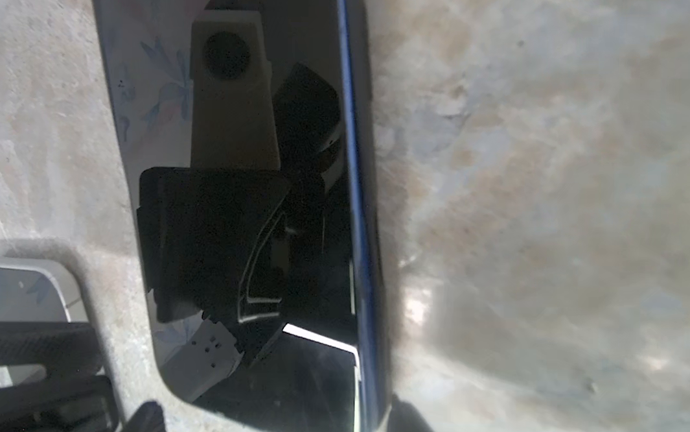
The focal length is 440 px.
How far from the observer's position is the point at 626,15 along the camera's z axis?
81 mm

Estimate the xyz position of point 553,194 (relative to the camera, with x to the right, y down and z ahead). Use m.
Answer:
(0.040, -0.005, 0.095)

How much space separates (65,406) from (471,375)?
9.7cm

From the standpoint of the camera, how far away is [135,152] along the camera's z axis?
0.387 ft

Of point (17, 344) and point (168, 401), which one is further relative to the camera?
point (168, 401)

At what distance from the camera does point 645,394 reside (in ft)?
0.333

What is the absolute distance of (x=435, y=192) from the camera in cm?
10.3

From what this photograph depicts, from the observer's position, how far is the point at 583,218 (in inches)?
3.72

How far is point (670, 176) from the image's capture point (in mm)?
87

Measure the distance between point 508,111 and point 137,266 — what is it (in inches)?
5.01

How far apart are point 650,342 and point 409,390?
0.053m

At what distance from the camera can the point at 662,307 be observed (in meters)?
0.095

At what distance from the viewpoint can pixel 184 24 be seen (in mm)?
104

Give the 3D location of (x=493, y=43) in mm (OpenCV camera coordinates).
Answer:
(28, -32, 89)

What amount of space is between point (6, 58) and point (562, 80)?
0.179 meters

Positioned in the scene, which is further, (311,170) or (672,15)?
(311,170)

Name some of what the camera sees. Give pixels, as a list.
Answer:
- phone (225, 127)

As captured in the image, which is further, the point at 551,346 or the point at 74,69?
the point at 74,69
